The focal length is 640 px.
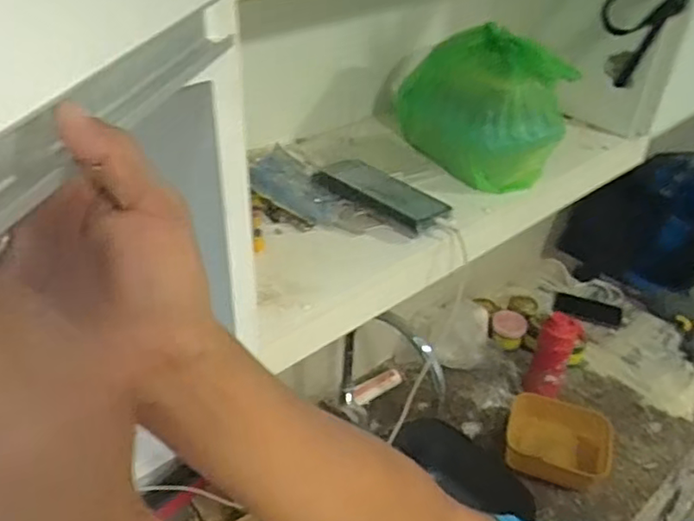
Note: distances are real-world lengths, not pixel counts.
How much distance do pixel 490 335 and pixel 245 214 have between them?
3.699ft

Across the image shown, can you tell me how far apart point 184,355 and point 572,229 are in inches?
64.91

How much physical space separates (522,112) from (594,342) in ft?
3.059

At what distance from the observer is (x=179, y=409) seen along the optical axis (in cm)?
29.6

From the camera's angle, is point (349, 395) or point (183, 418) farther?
point (349, 395)

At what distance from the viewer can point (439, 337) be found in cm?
146.6

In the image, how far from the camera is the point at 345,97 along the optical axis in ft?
3.191

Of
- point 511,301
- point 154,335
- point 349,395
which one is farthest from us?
point 511,301

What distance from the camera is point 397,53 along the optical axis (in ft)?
3.313

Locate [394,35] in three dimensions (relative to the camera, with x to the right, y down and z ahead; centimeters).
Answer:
(7.4, -34.6, 98.2)

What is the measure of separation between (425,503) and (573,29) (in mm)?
813

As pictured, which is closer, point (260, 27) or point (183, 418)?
point (183, 418)

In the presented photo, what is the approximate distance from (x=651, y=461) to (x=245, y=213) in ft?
3.773

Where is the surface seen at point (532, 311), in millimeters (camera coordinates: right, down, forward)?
(451, 125, 1558)

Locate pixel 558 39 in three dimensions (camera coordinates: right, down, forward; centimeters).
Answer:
(33.7, -35.2, 101.6)

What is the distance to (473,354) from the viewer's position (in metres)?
1.438

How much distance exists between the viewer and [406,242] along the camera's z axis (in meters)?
0.757

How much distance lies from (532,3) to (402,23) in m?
0.221

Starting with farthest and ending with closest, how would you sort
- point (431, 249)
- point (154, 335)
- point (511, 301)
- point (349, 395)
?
point (511, 301) > point (349, 395) > point (431, 249) > point (154, 335)

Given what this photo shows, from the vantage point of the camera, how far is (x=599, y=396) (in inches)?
58.81

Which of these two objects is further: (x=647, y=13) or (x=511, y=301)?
(x=511, y=301)

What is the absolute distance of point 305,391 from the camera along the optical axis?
1.349 meters

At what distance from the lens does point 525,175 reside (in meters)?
0.858
